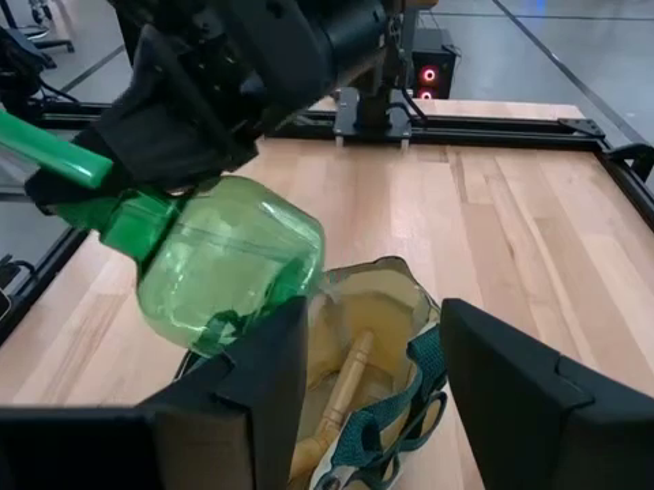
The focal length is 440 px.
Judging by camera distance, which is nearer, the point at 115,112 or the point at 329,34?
the point at 329,34

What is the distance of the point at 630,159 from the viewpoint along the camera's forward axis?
64.7 cm

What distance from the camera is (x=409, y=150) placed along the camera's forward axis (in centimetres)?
70.1

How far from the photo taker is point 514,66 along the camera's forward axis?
3.405 metres

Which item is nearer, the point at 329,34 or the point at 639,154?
the point at 329,34

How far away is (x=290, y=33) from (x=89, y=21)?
460.4 cm

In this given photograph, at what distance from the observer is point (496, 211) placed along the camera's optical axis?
0.578 meters

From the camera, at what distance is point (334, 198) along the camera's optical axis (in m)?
0.603

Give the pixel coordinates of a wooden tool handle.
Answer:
(348,368)

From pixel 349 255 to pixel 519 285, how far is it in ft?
0.627

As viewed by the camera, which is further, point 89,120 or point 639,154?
point 89,120

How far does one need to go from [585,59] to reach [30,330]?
426.8 centimetres

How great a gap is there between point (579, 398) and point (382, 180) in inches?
23.20

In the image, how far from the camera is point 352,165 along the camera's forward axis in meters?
0.665

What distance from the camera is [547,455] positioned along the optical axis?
0.062 meters

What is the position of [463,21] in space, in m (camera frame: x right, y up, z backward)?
(1.367, 2.234, -4.346)

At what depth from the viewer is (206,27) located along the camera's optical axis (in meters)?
0.168

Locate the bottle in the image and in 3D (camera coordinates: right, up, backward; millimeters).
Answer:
(225, 272), at (-39, -11, -170)

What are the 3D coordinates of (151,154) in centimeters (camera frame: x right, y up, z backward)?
(-7.0, 3.6, -18.0)
